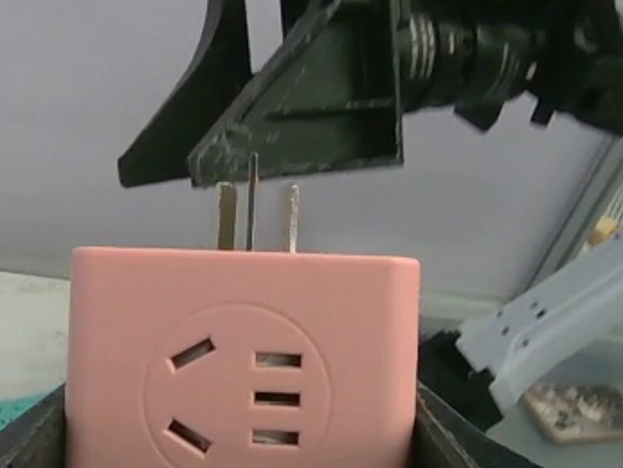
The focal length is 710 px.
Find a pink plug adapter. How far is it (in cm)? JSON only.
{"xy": [243, 384], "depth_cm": 11.6}
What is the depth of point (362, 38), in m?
0.267
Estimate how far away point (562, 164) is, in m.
0.833
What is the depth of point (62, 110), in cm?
73.0
